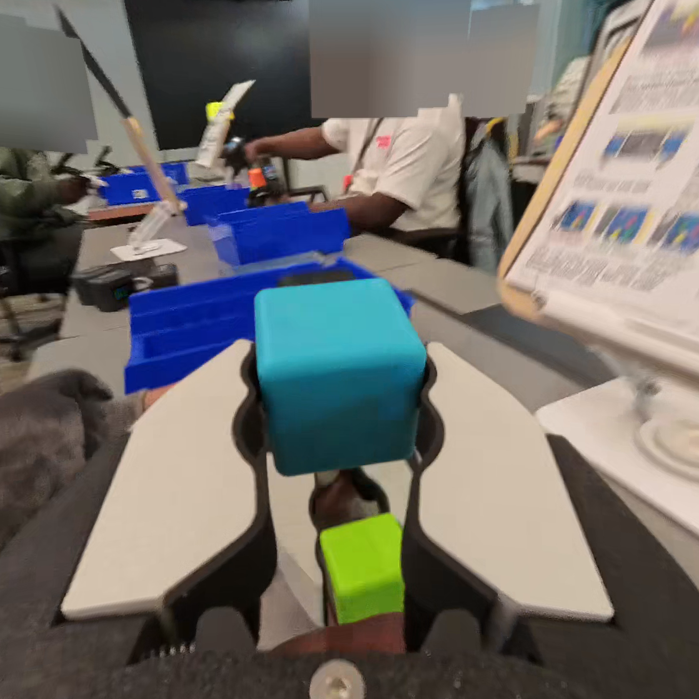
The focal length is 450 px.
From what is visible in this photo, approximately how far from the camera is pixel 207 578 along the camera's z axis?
0.204 ft

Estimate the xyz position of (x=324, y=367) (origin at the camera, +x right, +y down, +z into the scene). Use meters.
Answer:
(-0.006, 0.005, 0.107)

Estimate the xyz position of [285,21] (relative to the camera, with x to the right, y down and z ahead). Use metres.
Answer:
(-0.499, -2.500, 3.633)

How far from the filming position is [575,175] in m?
0.376

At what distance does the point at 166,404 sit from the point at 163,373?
314 mm

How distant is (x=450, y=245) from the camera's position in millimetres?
1391

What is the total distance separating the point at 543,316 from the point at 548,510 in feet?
1.005

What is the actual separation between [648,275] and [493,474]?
0.294m

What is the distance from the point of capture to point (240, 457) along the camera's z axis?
84 millimetres

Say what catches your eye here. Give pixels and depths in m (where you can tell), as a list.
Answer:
- green cube [363,574]: 0.201 m
- teal cube [338,378]: 0.109 m
- white stand [577,425]

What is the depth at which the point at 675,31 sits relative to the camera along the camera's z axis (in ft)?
1.119

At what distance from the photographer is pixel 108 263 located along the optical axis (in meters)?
1.198

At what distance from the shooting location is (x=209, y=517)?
71 mm

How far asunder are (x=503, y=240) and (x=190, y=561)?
147.8cm

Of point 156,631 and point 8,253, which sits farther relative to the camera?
point 8,253

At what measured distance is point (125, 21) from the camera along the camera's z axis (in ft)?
13.877
